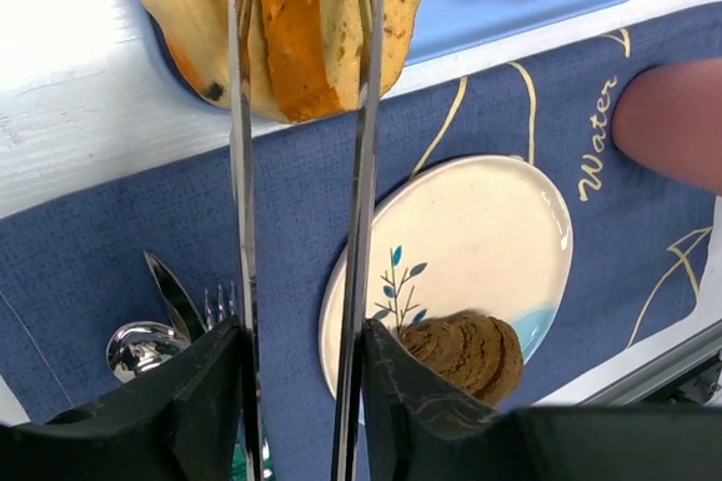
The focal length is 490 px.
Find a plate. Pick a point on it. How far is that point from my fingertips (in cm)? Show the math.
Where the fingertips would meet: at (302, 328), depth ~ 14.9 cm
Plate: at (480, 231), depth ~ 32.2 cm
Forward = object depth - fingertip depth = 32.2 - 14.9 = 17.3 cm
Right of the fingertips ~ 11.0 cm
Down from the fingertips ~ -4.4 cm
Straight-line distance = sqrt(forward**2 + right**2 + down**2) = sqrt(17.3**2 + 11.0**2 + (-4.4)**2) = 21.0 cm
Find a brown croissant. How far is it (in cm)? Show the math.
Pixel: (461, 354)
Edge pixels: (428, 320), (520, 380)
Size in pixels = sqrt((520 - 428)**2 + (380 - 320)**2) = 110 px
True size ~ 7.5 cm
Depth = focal length * true size / size in pixels = 490 * 7.5 / 110 = 33.4 cm
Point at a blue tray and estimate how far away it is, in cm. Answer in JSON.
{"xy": [492, 6], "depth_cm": 26.2}
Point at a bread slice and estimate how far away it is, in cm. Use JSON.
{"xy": [305, 31], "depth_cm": 16.3}
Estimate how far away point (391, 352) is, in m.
0.113
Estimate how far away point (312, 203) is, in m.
0.264
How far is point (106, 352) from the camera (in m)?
0.237
